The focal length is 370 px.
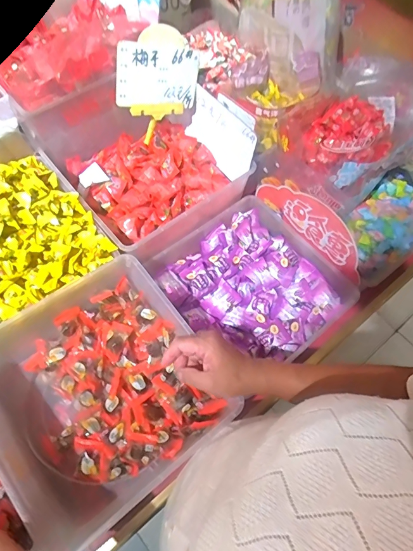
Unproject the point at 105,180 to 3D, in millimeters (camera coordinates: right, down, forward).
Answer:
(-194, -182, 715)

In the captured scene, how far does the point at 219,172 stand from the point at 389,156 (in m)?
0.309

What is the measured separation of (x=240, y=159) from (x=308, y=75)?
196 mm

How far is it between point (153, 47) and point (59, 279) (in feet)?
1.335

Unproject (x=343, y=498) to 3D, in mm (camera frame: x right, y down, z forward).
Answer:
(88, 143, 237)

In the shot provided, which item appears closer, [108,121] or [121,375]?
[121,375]

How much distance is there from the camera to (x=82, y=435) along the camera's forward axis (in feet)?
1.845

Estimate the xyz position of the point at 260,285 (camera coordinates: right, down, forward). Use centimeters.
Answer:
(10.0, 1.8, 68.5)

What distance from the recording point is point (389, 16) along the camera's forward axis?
1.338m

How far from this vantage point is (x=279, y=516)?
247mm

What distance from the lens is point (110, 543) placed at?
56.7 cm

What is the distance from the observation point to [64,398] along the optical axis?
0.593 meters

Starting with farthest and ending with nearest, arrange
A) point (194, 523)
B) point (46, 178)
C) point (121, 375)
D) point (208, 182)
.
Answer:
point (208, 182), point (46, 178), point (121, 375), point (194, 523)

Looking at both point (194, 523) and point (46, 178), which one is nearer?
point (194, 523)

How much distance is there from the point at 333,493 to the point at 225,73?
0.720 metres

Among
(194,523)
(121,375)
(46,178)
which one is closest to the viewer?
(194,523)

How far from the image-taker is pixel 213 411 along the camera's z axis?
1.821 ft

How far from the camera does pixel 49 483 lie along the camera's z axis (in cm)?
52.8

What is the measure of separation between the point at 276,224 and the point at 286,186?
0.098m

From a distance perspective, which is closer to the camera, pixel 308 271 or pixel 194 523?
pixel 194 523

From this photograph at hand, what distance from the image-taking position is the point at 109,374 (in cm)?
58.7

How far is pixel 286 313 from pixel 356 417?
38.2 cm

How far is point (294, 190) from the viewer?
0.638 meters
